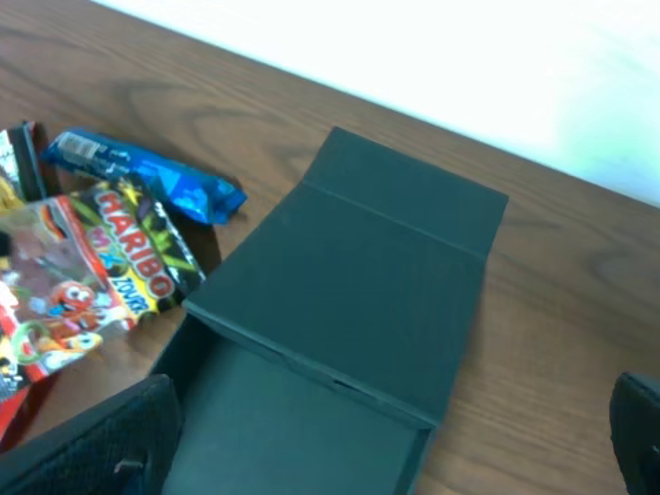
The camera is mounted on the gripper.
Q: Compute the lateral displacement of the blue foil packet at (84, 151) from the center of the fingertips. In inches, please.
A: Left 11.1in.
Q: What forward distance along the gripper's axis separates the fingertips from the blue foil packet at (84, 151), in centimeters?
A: 33.3cm.
